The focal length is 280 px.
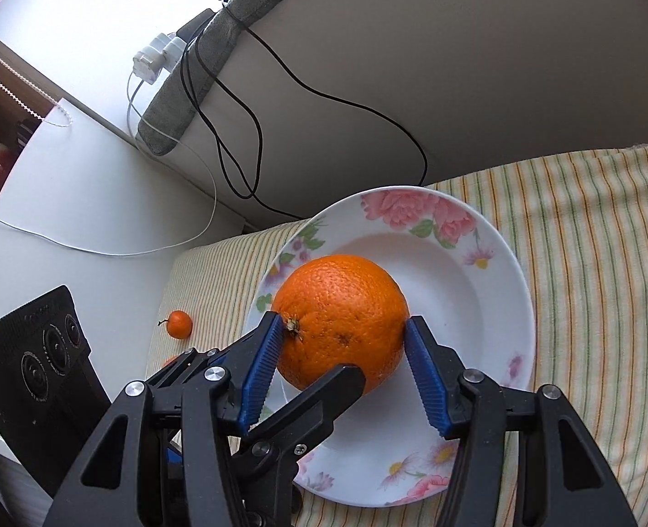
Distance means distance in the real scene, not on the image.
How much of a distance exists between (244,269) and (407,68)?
26.7cm

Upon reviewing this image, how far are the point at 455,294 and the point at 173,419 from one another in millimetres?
132

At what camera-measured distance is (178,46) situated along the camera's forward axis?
265mm

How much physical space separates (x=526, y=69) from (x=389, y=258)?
245 millimetres

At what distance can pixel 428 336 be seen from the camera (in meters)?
0.098

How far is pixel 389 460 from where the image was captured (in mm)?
109

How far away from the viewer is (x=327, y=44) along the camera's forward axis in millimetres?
214

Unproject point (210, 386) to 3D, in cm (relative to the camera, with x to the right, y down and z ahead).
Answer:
(-3.4, 3.6, 7.3)

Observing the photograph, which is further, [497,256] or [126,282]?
[126,282]

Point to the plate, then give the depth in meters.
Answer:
(489, 290), 0.110 meters

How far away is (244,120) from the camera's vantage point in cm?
32.6

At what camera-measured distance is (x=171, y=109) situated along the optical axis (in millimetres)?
326

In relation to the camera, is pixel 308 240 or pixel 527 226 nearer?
pixel 527 226

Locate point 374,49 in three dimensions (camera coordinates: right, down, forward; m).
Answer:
(0.046, -0.206, 0.210)

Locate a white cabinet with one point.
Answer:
[78, 198]

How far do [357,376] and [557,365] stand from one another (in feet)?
0.318

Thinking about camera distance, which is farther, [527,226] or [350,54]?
[350,54]

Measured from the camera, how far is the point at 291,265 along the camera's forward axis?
201 millimetres

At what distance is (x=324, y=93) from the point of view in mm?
272
